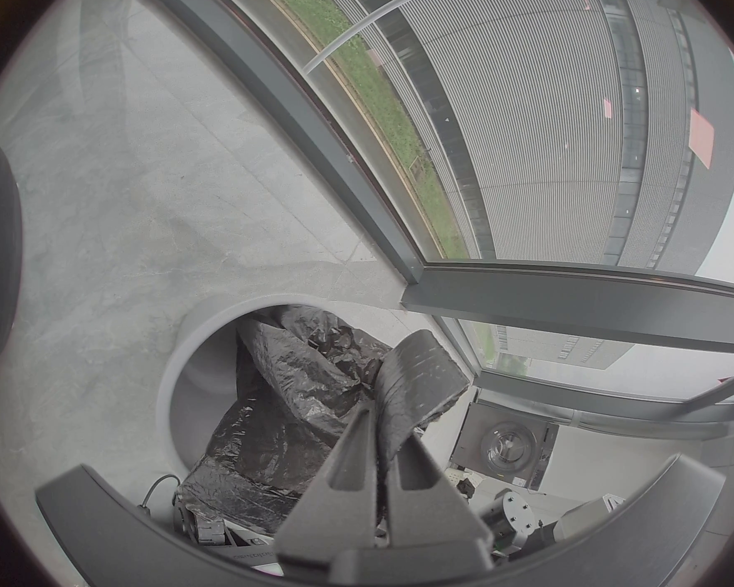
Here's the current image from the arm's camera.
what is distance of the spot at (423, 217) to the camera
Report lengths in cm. Approx. 54.4 cm
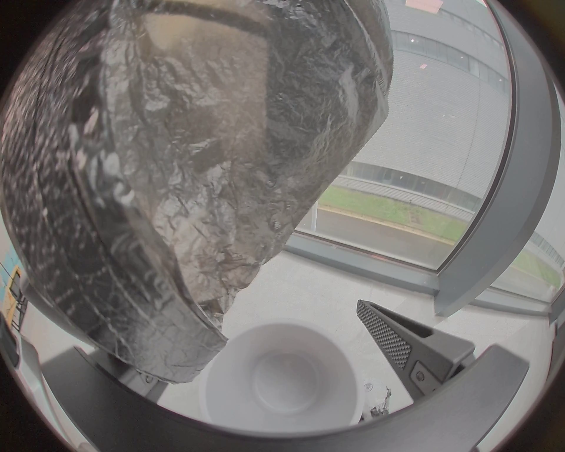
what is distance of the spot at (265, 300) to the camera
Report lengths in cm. Approx. 47.3 cm
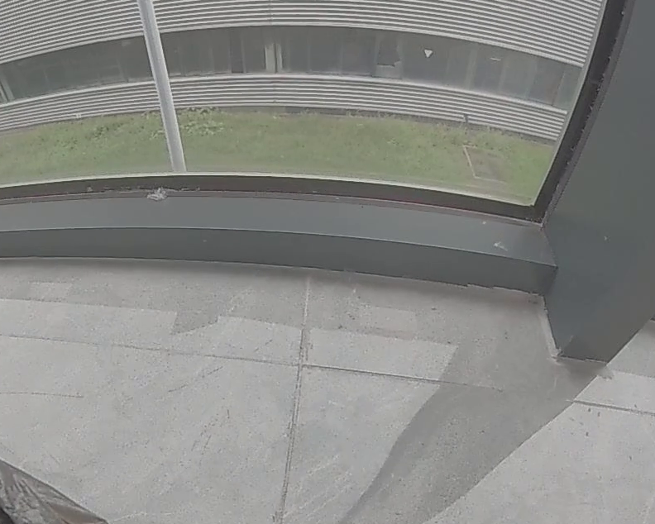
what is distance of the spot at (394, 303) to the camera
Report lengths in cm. Approx. 44.0 cm
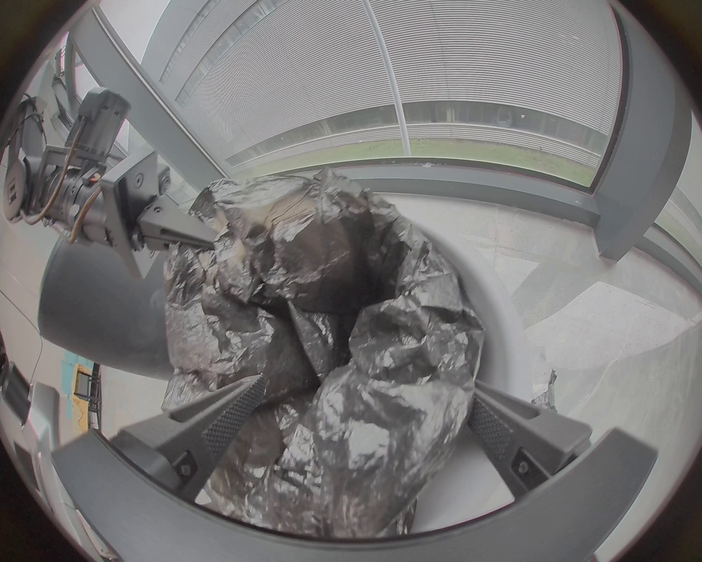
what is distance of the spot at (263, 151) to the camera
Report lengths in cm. Approx. 57.1 cm
